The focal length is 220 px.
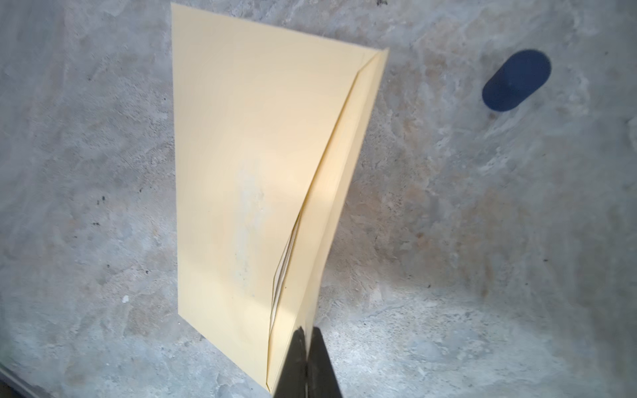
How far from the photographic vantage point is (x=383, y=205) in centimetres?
17.5

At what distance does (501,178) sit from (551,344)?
0.350ft

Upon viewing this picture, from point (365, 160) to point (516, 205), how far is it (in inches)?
4.21

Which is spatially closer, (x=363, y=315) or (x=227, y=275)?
(x=363, y=315)

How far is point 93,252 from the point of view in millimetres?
243

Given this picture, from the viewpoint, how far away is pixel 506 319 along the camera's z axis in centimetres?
15.3

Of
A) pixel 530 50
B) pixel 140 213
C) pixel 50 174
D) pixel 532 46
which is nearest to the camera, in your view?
pixel 530 50

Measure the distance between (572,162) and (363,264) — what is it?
0.152m

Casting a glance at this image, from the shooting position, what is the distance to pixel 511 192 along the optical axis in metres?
0.156

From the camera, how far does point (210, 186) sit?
0.676 feet

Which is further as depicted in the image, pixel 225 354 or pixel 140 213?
pixel 140 213

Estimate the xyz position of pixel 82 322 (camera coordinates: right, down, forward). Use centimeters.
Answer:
(-24.4, 10.9, 24.3)

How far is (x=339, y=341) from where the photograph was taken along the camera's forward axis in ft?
0.585

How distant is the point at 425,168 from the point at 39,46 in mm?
464

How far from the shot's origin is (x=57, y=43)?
0.270 meters

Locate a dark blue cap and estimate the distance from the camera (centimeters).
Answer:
[516,81], 13.8 centimeters

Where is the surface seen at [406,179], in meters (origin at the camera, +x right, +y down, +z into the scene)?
(0.077, -0.025, 0.172)

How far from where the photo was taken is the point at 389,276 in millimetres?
172
